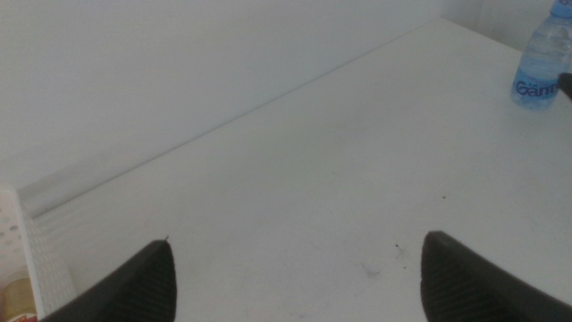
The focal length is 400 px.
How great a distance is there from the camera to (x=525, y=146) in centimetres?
58.1

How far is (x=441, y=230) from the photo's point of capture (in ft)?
1.668

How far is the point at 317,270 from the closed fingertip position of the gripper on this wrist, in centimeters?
39.0

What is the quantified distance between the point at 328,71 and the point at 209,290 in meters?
0.456

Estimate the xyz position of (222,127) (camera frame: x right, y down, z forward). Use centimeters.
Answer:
(-11.9, -6.2, 70.2)

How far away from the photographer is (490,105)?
64.6 centimetres

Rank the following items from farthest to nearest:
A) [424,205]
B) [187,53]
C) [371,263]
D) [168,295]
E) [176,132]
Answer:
1. [176,132]
2. [187,53]
3. [424,205]
4. [371,263]
5. [168,295]

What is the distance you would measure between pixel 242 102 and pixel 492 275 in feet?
2.085

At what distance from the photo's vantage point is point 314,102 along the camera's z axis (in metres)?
0.712

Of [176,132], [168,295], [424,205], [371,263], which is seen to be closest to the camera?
[168,295]

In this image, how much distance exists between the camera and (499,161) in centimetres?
56.9

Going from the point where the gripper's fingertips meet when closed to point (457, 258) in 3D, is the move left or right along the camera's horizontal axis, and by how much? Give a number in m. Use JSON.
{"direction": "right", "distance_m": 0.036}

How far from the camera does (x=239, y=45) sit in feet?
2.052

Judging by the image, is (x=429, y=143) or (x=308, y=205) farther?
(x=429, y=143)

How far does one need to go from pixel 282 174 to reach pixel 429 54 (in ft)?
1.258

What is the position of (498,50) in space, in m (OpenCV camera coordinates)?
(0.377, -0.205, 0.739)

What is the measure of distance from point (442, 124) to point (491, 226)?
0.191 metres

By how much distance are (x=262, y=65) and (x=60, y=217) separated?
1.283ft

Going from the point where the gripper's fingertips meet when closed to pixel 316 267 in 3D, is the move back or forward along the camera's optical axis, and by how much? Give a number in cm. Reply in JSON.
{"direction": "forward", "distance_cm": 37.7}

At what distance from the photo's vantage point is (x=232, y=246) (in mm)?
534

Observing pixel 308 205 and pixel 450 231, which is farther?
pixel 308 205

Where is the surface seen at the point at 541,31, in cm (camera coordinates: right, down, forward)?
(34.8, -18.3, 56.4)

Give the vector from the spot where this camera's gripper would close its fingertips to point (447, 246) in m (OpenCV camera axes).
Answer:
(0.036, -0.007, -0.016)

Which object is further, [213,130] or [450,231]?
[213,130]

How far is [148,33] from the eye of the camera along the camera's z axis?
541mm

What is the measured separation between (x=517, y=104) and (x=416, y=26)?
0.279 m

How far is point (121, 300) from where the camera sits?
0.084 meters
